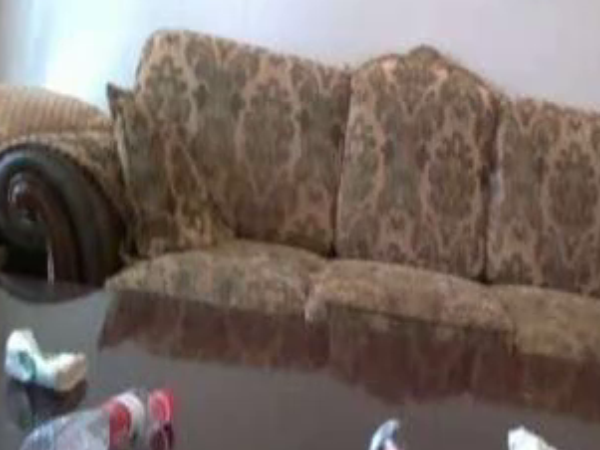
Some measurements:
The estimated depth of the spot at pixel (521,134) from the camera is 2.264 m.
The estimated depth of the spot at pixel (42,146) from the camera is 1.880 m.
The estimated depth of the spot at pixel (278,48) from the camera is 2.668 m.
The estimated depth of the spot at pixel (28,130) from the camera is 2.277 m.
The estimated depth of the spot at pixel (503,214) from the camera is 2.246 m.
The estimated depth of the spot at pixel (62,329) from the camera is 1.206 m.
